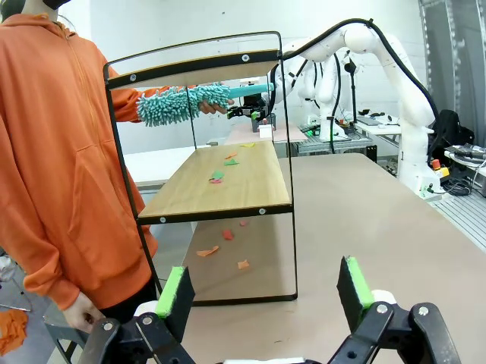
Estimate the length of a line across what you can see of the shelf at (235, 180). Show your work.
True size: about 19.6 cm
Edges: (161, 187), (283, 176)
Size in pixels = sqrt((283 - 161)^2 + (187 - 176)^2) = 122 px
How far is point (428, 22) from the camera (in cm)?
280.1
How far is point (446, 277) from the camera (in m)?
0.357
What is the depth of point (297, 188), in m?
0.805
